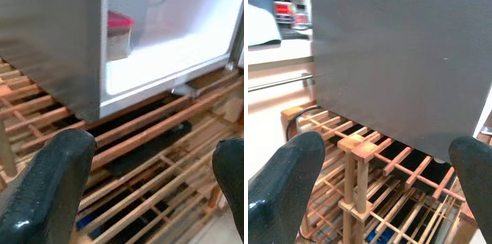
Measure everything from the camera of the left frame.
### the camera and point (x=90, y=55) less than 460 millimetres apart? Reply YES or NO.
YES

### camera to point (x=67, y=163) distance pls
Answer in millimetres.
Around 76 millimetres.

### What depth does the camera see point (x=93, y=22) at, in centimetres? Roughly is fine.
I'd say 31 centimetres.

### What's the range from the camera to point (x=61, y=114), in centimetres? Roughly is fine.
That's 42 centimetres.

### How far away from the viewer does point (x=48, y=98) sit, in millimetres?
About 436 millimetres.

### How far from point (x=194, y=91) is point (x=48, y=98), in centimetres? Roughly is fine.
27 centimetres or so.

